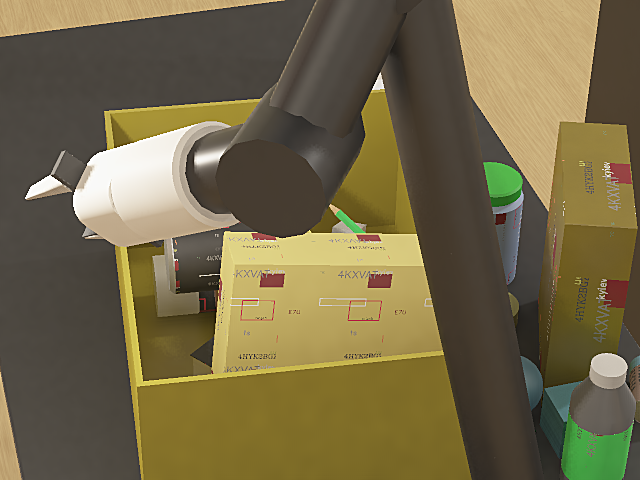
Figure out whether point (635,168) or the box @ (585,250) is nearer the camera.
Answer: box @ (585,250)
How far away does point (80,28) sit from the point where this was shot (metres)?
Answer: 2.05
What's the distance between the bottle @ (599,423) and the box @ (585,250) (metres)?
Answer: 0.15
